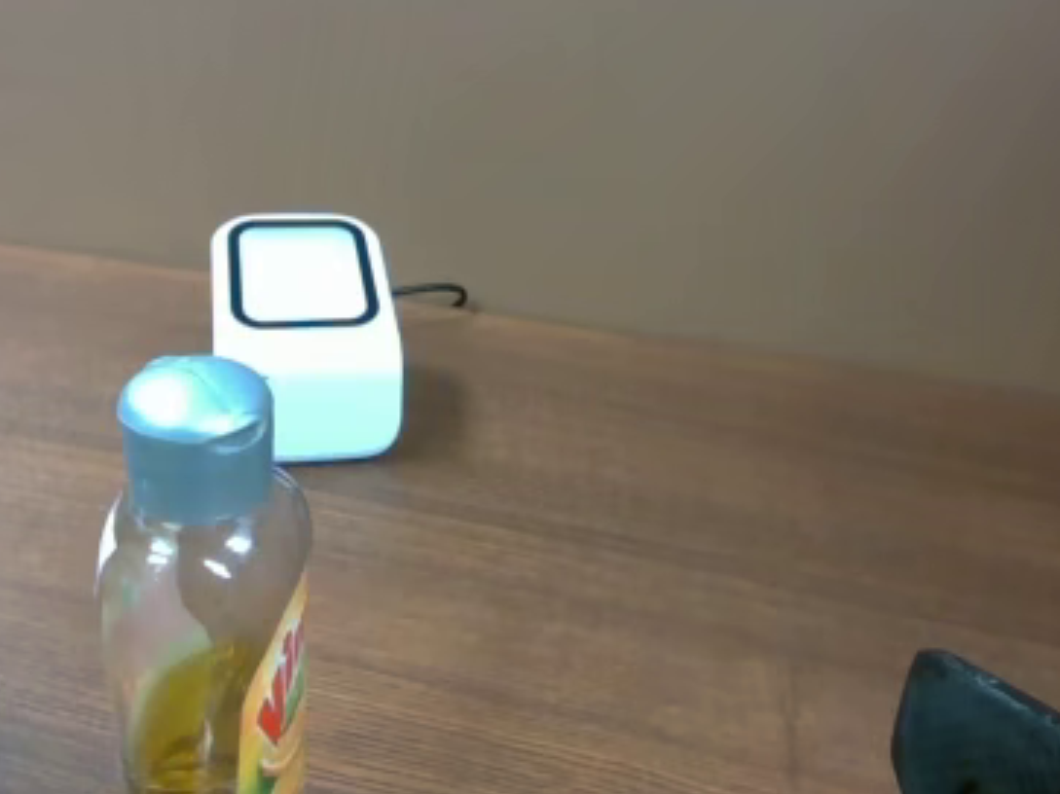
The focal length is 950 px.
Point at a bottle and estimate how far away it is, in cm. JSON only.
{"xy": [211, 529], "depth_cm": 19.4}
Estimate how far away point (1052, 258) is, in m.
0.55
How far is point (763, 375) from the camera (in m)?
0.58
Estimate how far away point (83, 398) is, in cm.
50.5
